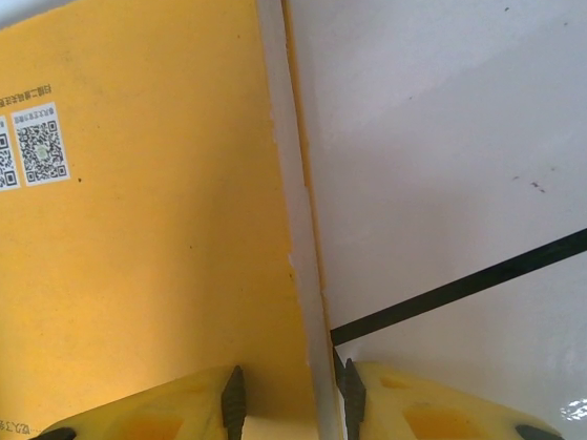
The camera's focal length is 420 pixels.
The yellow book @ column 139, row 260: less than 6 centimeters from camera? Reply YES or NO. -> NO
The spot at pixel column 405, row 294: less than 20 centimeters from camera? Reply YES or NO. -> YES
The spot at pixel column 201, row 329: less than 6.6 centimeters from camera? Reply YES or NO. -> NO
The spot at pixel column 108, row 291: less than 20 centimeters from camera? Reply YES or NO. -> YES
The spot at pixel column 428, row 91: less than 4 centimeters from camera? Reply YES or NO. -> NO
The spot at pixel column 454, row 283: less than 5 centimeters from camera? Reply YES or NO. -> NO
